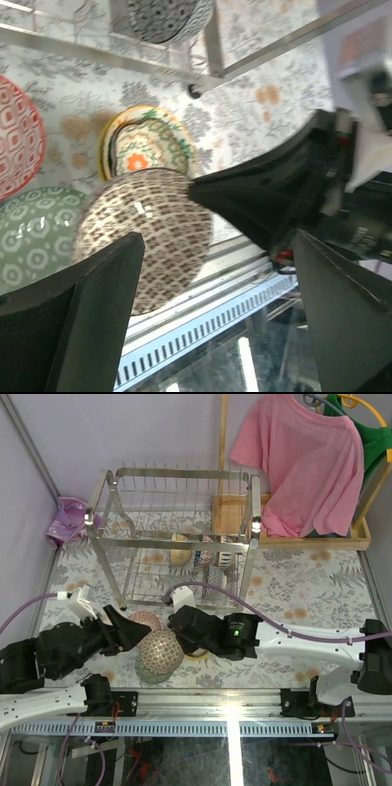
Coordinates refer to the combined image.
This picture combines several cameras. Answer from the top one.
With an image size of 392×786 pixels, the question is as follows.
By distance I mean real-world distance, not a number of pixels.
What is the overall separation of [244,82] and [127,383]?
492 millimetres

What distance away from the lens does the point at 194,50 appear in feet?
1.72

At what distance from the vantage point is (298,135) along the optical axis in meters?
0.21

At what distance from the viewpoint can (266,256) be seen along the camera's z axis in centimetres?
58.3

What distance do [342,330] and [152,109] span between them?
1.096 feet

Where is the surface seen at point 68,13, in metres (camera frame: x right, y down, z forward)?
(-0.146, -0.211, 0.404)

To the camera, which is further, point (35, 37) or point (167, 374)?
point (167, 374)

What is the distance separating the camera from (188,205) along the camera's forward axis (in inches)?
10.66

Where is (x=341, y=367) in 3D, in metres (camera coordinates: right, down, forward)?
(0.042, 0.049, 0.092)

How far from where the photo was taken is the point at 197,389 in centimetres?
46.3

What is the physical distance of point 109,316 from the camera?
113mm

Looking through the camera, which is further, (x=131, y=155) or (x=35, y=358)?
(x=131, y=155)

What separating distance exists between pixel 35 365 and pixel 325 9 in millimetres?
972

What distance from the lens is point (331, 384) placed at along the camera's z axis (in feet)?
0.33

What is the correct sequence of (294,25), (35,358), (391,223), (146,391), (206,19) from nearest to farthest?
1. (35,358)
2. (391,223)
3. (206,19)
4. (146,391)
5. (294,25)

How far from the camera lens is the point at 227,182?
241 mm

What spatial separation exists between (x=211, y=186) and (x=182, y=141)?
0.580 feet
